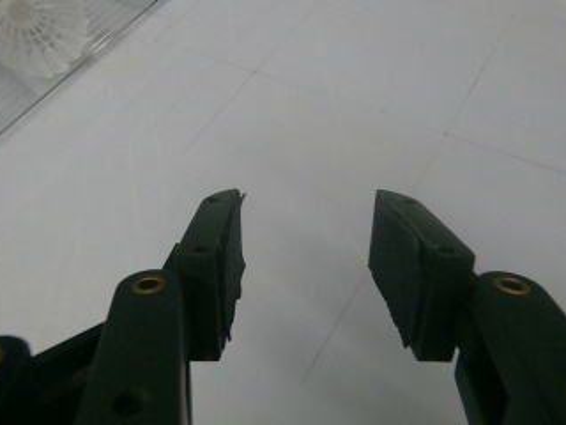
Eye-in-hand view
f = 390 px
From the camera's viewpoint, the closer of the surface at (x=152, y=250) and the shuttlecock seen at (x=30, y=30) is the surface at (x=152, y=250).
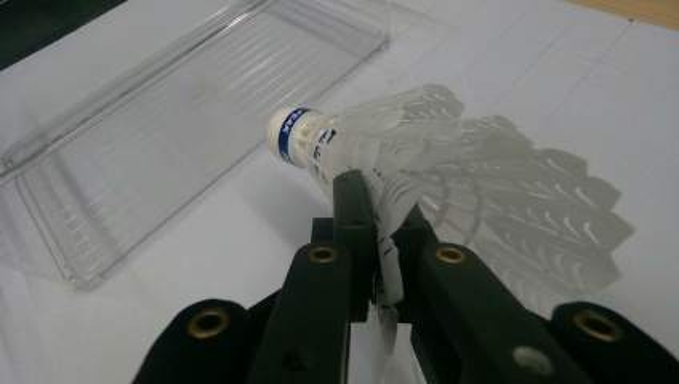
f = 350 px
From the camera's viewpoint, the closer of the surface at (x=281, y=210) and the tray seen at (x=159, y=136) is the surface at (x=281, y=210).
